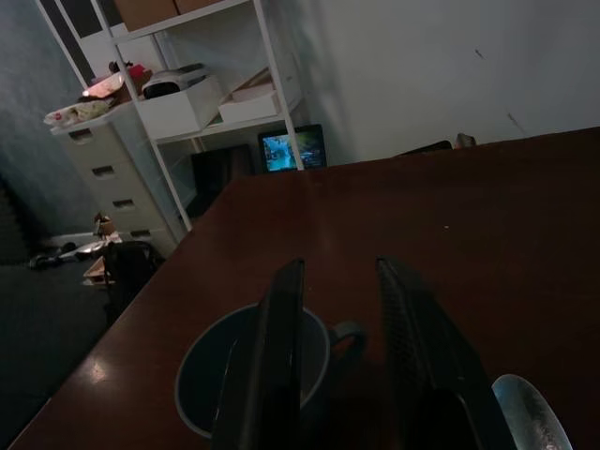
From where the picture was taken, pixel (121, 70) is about 126.3 centimeters away.
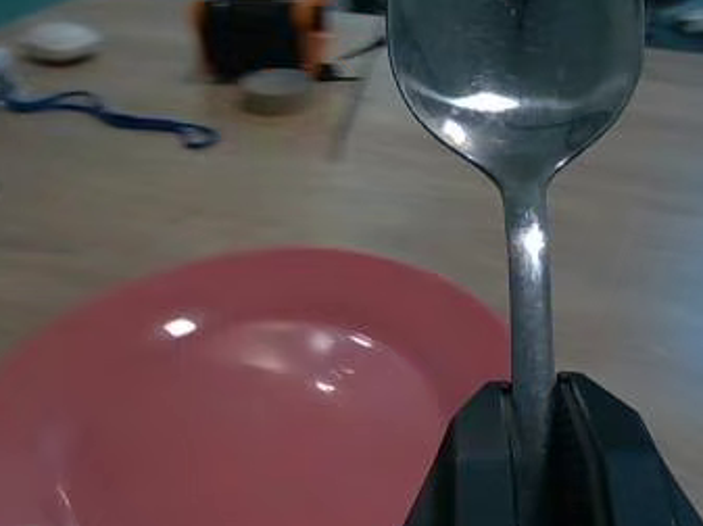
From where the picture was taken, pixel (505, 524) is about 7.3 centimeters away.
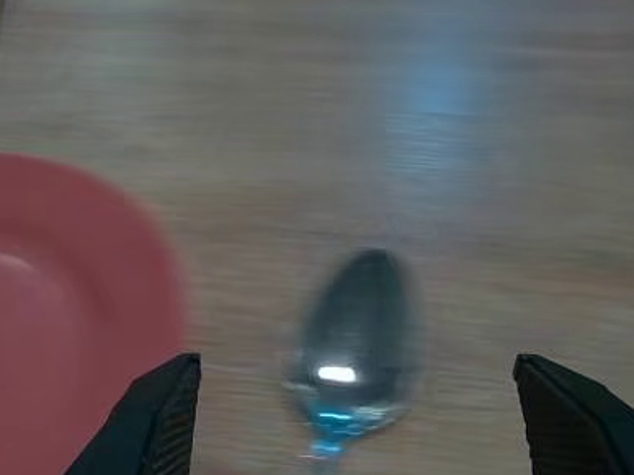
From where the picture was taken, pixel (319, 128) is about 28.9 centimeters away.
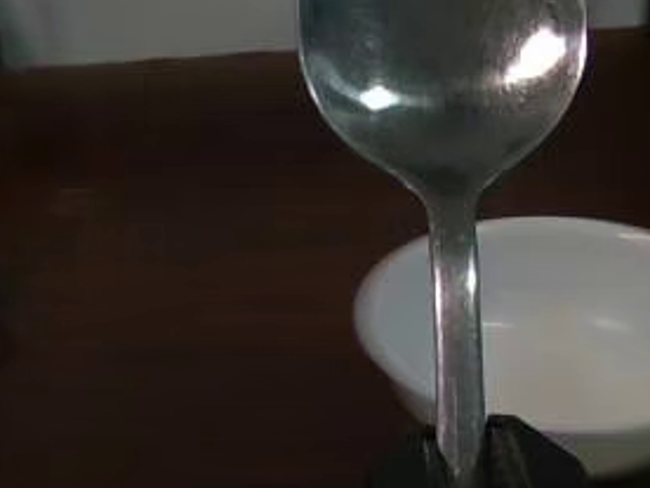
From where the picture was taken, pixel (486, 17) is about 12.1 centimeters away.
